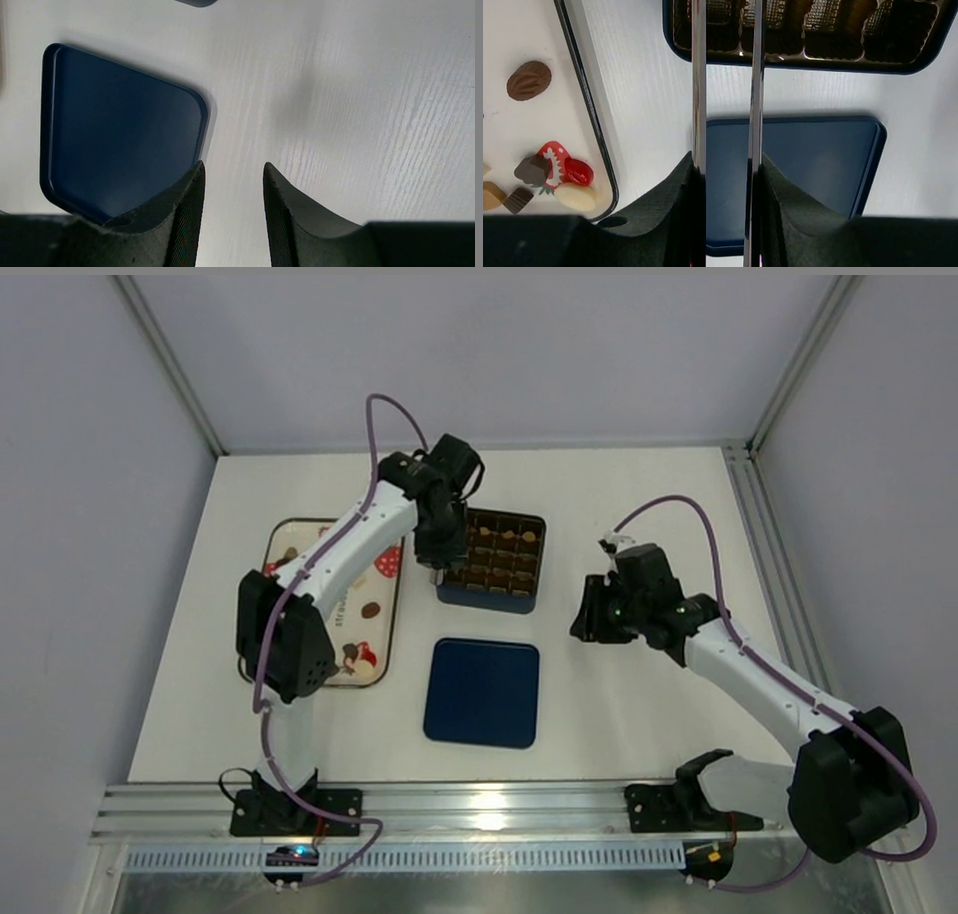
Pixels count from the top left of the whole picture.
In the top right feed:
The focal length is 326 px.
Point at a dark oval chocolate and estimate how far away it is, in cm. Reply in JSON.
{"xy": [529, 81], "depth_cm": 24.6}
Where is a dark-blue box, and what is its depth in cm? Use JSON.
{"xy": [800, 61], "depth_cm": 21.7}
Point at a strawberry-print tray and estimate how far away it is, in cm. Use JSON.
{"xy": [591, 127], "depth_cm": 28.5}
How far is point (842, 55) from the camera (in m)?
0.22
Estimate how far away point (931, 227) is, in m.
0.03
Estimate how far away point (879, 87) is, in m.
0.29
